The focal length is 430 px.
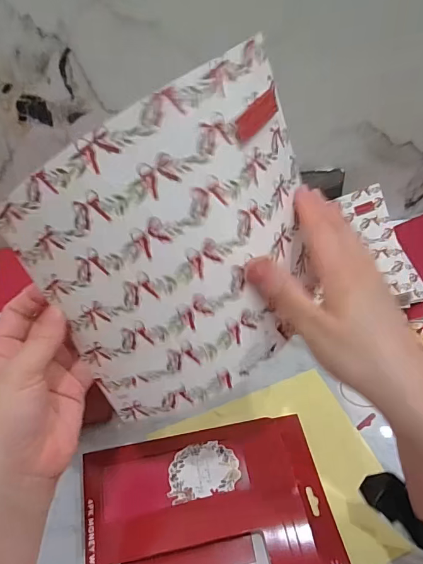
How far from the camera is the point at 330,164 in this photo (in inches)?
23.74

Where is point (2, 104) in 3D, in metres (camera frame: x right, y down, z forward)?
(-0.230, -0.186, 0.529)

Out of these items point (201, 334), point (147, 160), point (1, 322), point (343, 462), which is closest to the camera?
point (147, 160)

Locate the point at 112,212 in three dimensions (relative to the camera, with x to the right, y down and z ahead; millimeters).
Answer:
(-56, -36, 256)

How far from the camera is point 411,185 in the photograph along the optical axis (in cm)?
63.8

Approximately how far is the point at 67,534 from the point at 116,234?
0.306m

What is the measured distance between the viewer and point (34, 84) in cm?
51.9

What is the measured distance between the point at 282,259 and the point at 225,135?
0.087 m

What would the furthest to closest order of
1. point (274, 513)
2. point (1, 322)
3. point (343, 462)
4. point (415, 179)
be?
point (415, 179), point (343, 462), point (274, 513), point (1, 322)

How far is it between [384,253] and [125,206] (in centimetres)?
38.4

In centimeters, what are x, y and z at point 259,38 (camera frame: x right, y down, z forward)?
(3.2, -15.0, 31.0)

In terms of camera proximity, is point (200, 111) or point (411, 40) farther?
point (411, 40)

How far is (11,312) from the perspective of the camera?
12.46 inches

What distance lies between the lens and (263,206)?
0.954 feet

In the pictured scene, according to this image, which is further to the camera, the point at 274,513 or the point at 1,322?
the point at 274,513

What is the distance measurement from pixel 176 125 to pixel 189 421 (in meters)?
0.314

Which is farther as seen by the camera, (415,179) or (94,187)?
(415,179)

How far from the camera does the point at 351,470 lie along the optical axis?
0.409 meters

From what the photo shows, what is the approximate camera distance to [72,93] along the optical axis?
0.530m

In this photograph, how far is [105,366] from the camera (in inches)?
12.06

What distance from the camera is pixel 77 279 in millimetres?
280

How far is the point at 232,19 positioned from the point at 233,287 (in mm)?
340

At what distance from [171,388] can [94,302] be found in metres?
0.078
